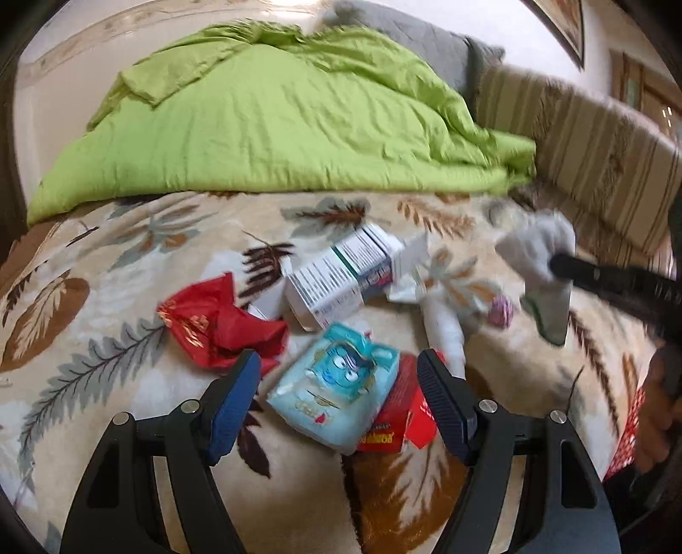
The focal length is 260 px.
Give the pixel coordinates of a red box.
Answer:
(401, 422)

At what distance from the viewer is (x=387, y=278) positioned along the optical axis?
0.651 feet

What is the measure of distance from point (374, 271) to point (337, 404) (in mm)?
93

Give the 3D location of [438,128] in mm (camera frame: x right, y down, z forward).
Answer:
(265, -417, 577)

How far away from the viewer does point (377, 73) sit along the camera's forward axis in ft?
1.737

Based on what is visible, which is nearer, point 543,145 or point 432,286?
point 432,286

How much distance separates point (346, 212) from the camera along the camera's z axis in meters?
0.388

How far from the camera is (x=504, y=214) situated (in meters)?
0.514

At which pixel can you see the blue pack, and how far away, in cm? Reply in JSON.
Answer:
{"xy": [337, 384], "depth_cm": 14.0}

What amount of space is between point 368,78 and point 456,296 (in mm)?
625

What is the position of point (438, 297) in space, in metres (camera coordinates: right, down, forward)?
(0.092, 0.012, 0.232)

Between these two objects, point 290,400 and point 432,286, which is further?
point 432,286

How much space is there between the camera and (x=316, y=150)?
425 mm

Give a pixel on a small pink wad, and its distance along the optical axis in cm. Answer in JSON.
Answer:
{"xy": [501, 311], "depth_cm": 22.3}

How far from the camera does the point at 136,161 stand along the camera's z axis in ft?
0.963

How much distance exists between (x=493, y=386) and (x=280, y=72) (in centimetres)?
63.5

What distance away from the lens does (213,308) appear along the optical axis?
0.519 ft

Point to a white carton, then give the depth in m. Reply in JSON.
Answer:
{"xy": [341, 277], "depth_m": 0.180}

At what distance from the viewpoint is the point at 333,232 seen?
1.098 feet

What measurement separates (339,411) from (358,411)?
10mm

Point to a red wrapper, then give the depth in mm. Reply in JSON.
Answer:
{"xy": [218, 328], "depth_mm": 150}
